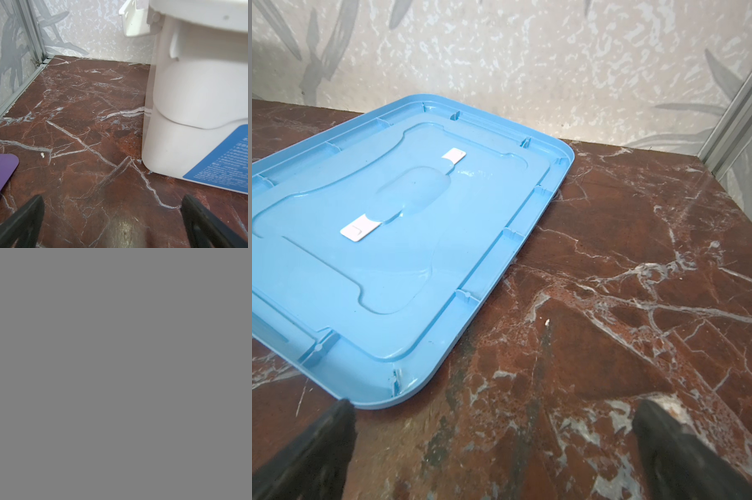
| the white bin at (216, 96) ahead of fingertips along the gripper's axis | 1.5 centimetres |
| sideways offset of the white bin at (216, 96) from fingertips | right 6.0 centimetres |
